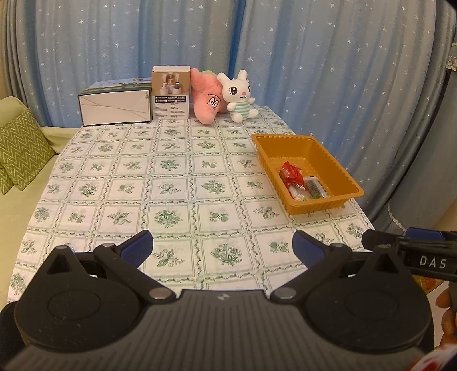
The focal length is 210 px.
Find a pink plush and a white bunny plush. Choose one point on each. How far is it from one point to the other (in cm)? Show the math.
Pink plush: pixel (207, 89), depth ≈ 71.0 cm
White bunny plush: pixel (237, 89), depth ≈ 69.2 cm
Gap in the image plane ≈ 10.5 cm
Depth gap = 71.0 - 69.2 = 1.8 cm
Straight-line distance = √(gap in the image plane² + depth gap²) = √(10.5² + 1.8²) = 10.7 cm
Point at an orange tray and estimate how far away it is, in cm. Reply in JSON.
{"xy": [302, 151], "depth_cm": 61.6}
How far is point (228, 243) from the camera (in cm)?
37.4
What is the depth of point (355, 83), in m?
0.85
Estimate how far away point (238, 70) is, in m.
0.84
